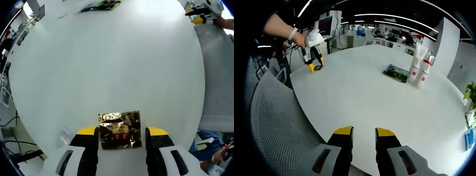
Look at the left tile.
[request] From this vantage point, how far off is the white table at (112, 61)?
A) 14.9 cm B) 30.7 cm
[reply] A
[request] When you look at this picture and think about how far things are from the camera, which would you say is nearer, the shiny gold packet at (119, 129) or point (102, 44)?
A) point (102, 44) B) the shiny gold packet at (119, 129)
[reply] B
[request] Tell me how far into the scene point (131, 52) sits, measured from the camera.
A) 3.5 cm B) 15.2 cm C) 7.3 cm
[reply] B
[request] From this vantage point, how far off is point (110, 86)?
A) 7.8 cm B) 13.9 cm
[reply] B
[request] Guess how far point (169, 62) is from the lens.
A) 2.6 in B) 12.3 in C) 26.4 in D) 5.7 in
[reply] D
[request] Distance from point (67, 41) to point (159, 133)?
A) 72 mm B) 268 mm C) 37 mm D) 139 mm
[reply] B
